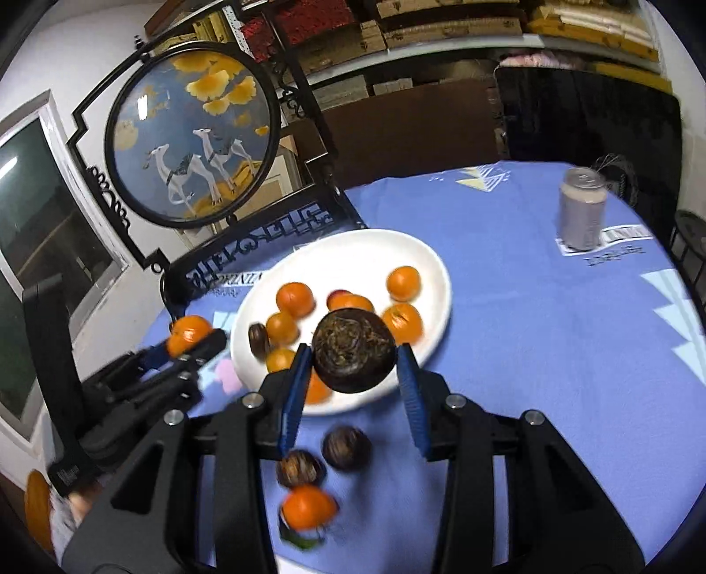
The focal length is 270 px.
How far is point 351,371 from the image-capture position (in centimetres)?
11.4

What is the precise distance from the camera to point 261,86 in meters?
0.301

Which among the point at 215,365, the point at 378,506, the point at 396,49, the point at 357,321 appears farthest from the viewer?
the point at 396,49

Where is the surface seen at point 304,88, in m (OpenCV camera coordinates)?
(-0.071, -0.280, 0.322)

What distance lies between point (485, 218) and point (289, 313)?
0.978 feet

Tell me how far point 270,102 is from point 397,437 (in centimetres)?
43.5

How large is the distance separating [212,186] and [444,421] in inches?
16.91

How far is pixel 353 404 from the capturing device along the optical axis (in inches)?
7.62

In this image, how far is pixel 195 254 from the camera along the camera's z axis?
41.4 cm

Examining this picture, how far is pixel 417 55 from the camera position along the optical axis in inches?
29.82

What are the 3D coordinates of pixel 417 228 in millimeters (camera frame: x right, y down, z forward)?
(95, -77, 391)

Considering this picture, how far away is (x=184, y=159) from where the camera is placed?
12.86 inches

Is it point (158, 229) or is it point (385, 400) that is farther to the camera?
point (158, 229)

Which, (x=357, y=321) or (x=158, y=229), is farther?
(x=158, y=229)

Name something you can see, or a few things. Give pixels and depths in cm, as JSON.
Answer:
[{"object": "can", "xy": [580, 212], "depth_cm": 21.8}, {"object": "black picture stand", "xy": [264, 238], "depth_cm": 44.2}, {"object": "white plate", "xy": [423, 256], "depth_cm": 30.0}]

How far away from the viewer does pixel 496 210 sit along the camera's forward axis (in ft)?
1.173

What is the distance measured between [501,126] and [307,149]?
800 mm

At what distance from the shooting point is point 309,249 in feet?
1.272
